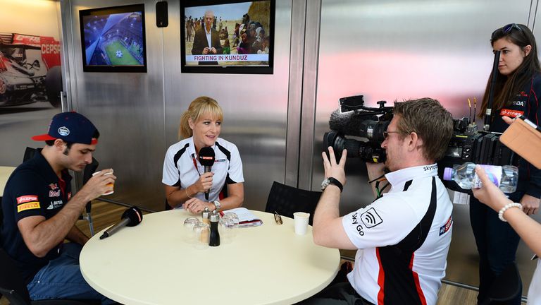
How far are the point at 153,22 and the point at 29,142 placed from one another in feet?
7.80

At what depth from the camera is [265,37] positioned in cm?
344

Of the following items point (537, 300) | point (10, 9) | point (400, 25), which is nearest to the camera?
point (537, 300)

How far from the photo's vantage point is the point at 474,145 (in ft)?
4.85

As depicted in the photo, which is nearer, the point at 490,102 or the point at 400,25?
the point at 490,102

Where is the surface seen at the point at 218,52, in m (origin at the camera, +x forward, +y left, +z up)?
(3.74, 0.54, 1.04)

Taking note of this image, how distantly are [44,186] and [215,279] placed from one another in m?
0.98

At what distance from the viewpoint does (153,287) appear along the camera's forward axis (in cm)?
127

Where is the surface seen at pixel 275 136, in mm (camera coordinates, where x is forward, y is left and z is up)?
(3576, -46, 158)

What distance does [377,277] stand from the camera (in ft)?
4.50

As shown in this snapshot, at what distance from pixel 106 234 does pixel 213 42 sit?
2572mm

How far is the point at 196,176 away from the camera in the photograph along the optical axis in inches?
97.0

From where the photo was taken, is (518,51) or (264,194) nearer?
(518,51)

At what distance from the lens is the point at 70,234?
2045mm

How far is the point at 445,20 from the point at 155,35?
3.01m

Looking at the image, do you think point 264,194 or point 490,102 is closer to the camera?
point 490,102

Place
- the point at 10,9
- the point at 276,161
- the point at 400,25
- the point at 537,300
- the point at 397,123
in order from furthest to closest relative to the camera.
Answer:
the point at 10,9
the point at 276,161
the point at 400,25
the point at 397,123
the point at 537,300

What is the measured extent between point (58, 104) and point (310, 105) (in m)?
3.67

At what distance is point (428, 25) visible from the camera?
2.79 meters

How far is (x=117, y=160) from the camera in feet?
15.4

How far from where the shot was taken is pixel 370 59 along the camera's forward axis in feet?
9.98

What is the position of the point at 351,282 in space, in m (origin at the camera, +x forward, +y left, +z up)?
(1.51, -0.34, -0.54)

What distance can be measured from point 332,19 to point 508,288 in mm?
2571
